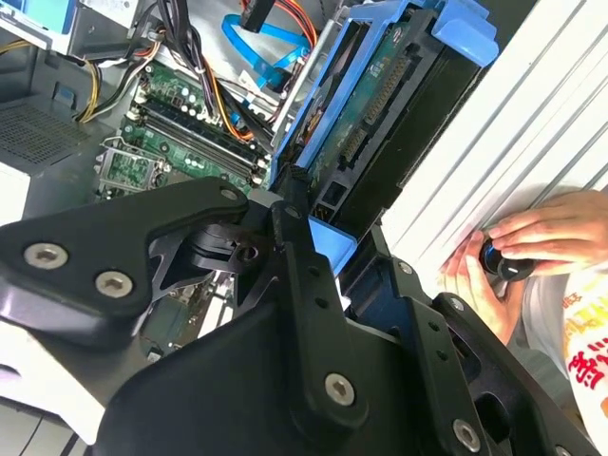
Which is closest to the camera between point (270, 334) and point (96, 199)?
Point (270, 334).

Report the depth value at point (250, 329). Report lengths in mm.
75 millimetres.

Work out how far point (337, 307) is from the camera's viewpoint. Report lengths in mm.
82 millimetres.

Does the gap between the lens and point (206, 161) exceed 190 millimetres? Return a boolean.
True

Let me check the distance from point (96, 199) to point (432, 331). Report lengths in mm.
485 millimetres.

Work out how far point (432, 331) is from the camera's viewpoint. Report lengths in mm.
90 millimetres.

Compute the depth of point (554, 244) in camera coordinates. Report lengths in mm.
418 millimetres.

